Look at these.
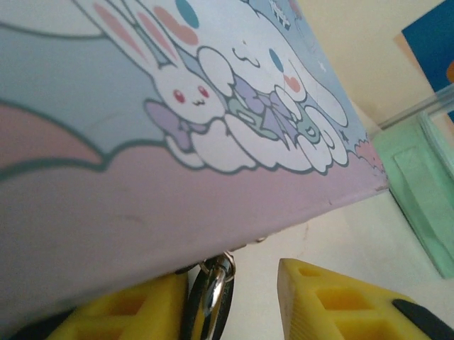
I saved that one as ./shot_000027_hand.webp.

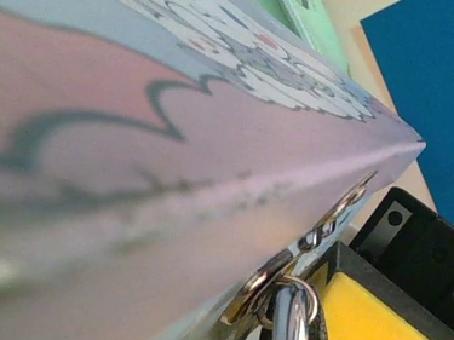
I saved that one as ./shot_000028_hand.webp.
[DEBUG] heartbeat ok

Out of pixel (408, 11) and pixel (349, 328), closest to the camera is pixel (349, 328).
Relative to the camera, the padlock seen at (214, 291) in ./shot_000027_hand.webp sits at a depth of 8.3 centimetres.
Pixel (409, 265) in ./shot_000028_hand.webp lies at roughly 17.3 centimetres from the camera.
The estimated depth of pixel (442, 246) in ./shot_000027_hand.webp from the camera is 41.3 centimetres.
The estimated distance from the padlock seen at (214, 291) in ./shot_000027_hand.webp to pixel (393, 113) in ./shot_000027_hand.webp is 74.3 centimetres.
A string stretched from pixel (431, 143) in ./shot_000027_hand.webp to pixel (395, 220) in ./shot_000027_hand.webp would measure 12.4 centimetres.
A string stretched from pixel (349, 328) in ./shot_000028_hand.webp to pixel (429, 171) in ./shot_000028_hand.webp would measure 55.6 centimetres.
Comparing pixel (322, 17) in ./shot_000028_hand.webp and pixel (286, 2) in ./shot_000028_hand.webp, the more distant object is pixel (322, 17) in ./shot_000028_hand.webp.
